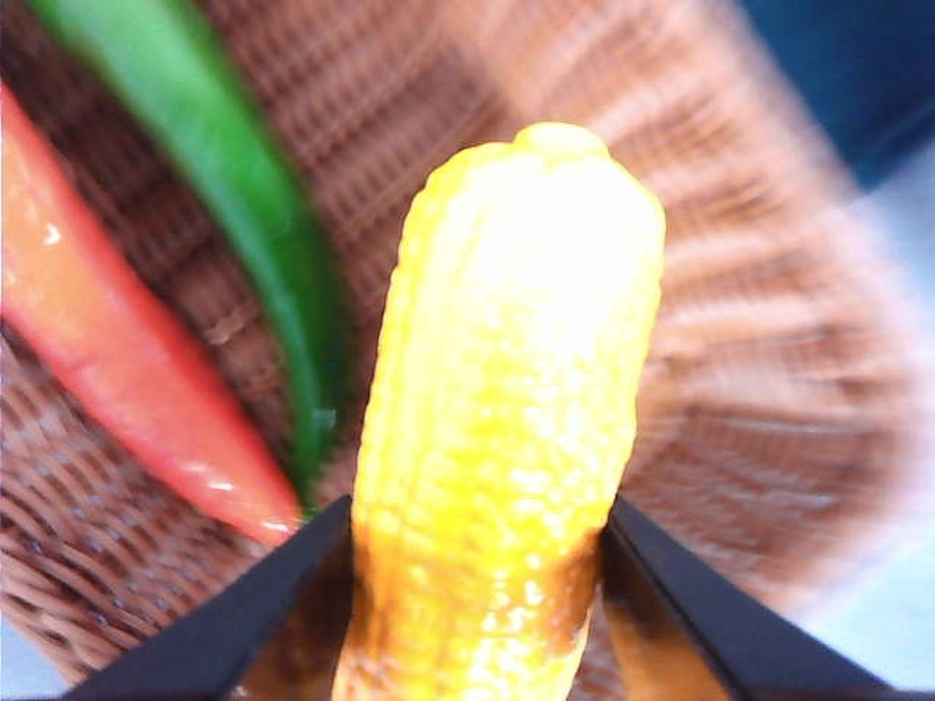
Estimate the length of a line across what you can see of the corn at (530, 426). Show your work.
True span ≈ 4.3 cm
Edges: (370, 398), (633, 445)
Span in pixels = √((633 − 370)² + (445 − 398)²) = 267 px
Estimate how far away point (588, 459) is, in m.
0.098
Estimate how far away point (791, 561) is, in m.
0.166
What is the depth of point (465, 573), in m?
0.098
